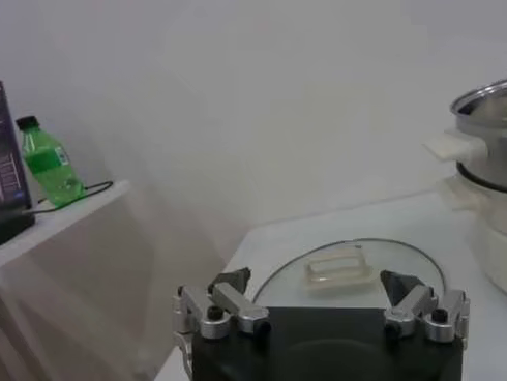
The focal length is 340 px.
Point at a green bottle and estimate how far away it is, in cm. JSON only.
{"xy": [47, 158], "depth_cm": 60.3}
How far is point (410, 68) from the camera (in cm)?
63.8
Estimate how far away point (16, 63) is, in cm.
77.4
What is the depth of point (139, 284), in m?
0.972
